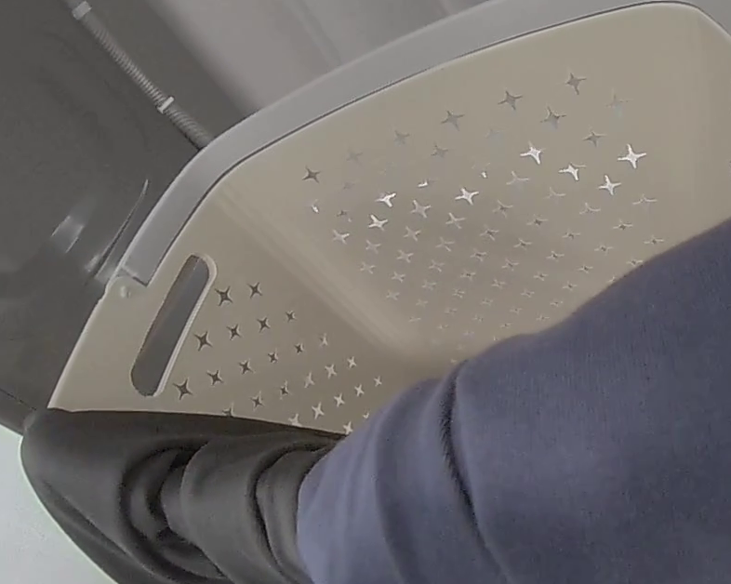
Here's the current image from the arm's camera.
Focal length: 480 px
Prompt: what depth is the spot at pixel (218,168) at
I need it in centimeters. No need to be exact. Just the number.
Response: 38

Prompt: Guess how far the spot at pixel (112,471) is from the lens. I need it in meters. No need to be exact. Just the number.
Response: 0.20

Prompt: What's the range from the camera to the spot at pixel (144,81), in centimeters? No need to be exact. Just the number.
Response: 57

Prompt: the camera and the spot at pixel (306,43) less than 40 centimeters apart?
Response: Nope

